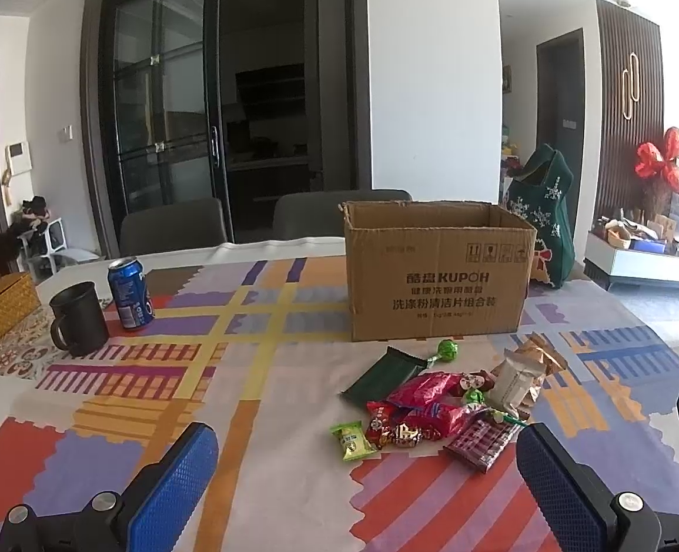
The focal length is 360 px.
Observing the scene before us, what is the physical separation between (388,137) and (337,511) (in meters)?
1.518

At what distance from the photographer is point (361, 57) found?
4.494 ft

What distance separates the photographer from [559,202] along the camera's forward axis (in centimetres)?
54.8

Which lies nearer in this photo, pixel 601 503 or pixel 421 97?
pixel 601 503

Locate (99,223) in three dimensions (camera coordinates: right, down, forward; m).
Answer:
(-1.378, -0.347, 1.737)

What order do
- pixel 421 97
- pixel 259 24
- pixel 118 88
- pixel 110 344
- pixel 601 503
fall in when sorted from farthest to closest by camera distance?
pixel 259 24 > pixel 118 88 > pixel 421 97 > pixel 110 344 > pixel 601 503

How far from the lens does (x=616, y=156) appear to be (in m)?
2.008

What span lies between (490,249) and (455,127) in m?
1.292

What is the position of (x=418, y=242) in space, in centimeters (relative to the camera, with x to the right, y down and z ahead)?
(8.8, -3.8, 39.6)

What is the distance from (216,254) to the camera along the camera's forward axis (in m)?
0.862

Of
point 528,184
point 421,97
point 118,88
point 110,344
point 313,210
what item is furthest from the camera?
point 118,88

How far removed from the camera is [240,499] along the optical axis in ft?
0.801

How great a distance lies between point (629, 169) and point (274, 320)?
9.413 ft

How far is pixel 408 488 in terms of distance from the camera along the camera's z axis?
0.248m

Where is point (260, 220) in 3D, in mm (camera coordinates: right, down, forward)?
(-821, -587, 3662)

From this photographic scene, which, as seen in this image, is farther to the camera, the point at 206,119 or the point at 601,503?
the point at 206,119

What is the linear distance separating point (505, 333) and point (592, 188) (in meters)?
2.560

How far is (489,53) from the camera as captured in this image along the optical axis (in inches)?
51.76

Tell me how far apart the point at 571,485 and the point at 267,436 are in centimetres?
29.8

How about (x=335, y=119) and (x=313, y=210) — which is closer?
(x=313, y=210)

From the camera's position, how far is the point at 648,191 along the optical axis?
1.976m

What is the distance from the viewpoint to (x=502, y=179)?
336.7 cm

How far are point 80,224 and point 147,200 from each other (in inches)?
18.23
